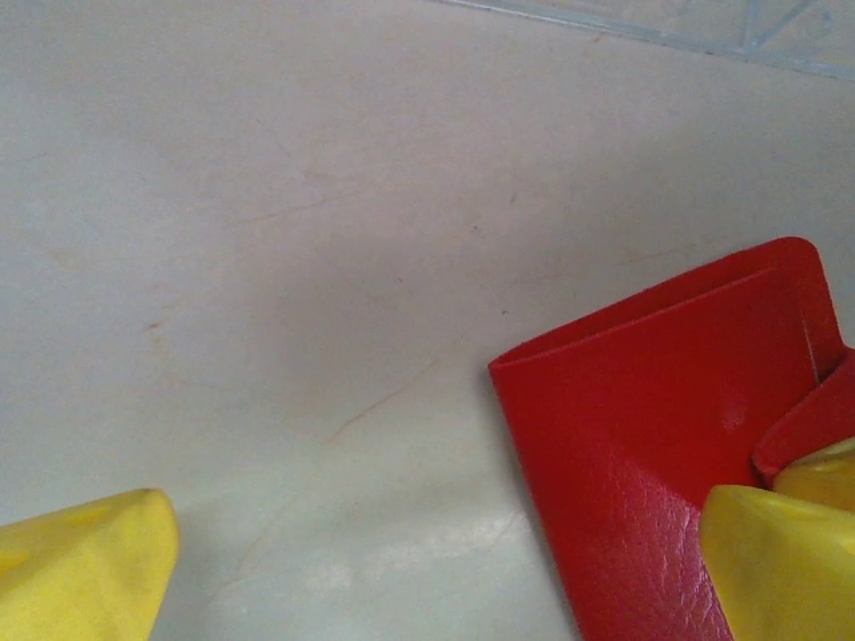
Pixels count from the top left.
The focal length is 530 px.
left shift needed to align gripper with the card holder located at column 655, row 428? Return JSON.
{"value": false}
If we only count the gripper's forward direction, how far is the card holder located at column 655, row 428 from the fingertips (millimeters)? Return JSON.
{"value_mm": 27}
